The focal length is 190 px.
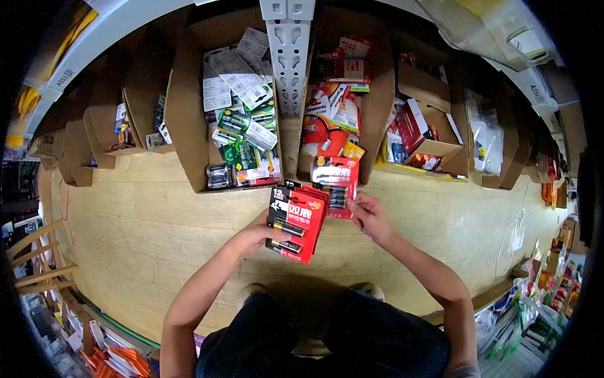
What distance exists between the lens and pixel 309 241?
0.965 feet

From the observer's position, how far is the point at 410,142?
0.418m

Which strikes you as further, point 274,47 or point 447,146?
point 447,146

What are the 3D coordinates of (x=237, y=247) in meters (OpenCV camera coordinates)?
(-0.103, 0.088, 0.315)

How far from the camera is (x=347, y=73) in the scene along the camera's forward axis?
1.337 feet

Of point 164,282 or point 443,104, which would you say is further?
point 164,282

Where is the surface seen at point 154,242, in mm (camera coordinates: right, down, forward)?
(-476, 154, 504)

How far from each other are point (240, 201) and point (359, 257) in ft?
1.183

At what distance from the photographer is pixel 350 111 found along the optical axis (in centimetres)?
43.2

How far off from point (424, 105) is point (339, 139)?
0.915 feet

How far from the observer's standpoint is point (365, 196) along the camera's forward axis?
1.142 ft

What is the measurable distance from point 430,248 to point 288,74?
2.073ft

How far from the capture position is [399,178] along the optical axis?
0.499 m

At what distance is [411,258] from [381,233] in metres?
0.076

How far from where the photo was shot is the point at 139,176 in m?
0.493

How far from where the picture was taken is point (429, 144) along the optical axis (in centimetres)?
40.1

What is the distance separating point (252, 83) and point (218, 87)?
0.301 feet

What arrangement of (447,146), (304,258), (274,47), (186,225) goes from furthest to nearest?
(186,225) → (447,146) → (304,258) → (274,47)

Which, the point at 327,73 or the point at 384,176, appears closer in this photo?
the point at 327,73

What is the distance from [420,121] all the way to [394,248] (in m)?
0.293

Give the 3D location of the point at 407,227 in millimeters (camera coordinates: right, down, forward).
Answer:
(332, 94, 513)

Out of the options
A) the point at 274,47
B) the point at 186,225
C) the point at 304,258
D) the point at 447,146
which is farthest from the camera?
the point at 186,225

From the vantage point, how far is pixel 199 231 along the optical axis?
1.630 ft
